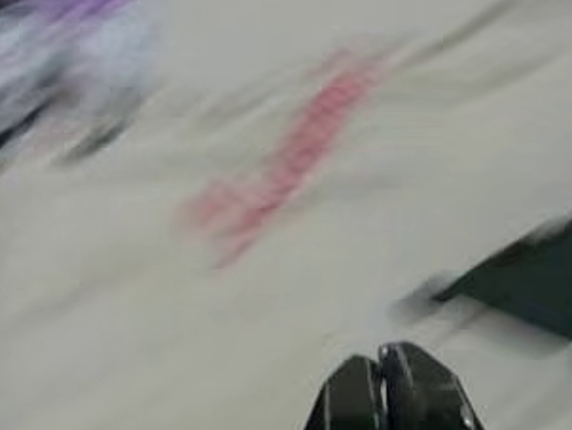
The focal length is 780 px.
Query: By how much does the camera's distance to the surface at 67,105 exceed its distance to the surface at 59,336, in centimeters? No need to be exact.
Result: The surface at 67,105 sits 7 cm further back.
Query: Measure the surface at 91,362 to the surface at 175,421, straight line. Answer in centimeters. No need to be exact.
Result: About 6 cm.
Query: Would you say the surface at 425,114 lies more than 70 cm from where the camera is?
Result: No.
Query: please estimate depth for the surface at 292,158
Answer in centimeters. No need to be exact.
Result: It's about 45 cm away.
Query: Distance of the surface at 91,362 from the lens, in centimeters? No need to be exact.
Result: Estimated at 41 cm.
